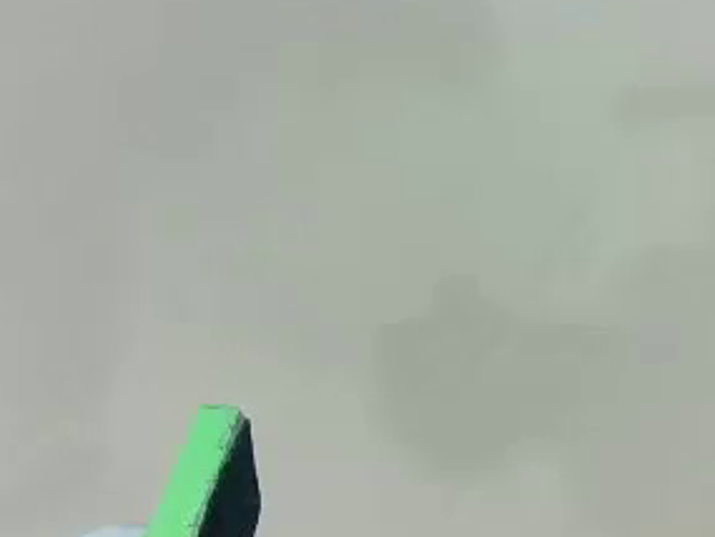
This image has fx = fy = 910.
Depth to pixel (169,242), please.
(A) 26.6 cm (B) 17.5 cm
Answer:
(A)
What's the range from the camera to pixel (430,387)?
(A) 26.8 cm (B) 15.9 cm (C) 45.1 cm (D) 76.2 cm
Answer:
(A)
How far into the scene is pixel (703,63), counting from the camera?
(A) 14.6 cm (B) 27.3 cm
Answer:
(B)
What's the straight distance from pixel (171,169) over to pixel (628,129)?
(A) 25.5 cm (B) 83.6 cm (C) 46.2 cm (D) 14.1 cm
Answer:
(D)
